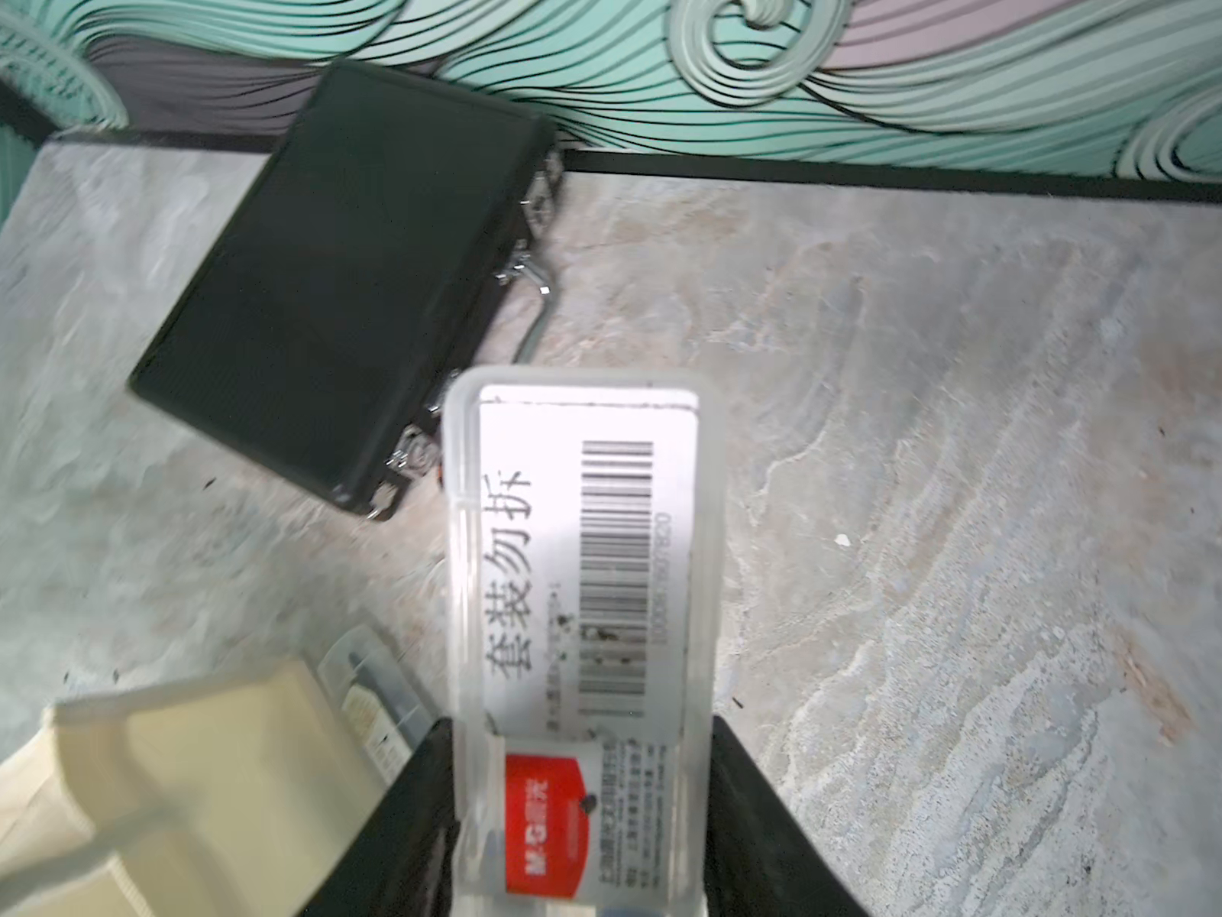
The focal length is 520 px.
> Could you tell me whether the white label at x=587, y=456 would fit into a gap 52 millimeters wide? True or false?
true
> What's the depth of the white label at x=587, y=456 in this frame in mm? No need to be exact. Answer in a sentence.
Its depth is about 77 millimeters.
> Measure longest side of the white label at x=587, y=456. Measure in mm. No need to be exact. Tell me briefly.
Estimated 51 millimeters.
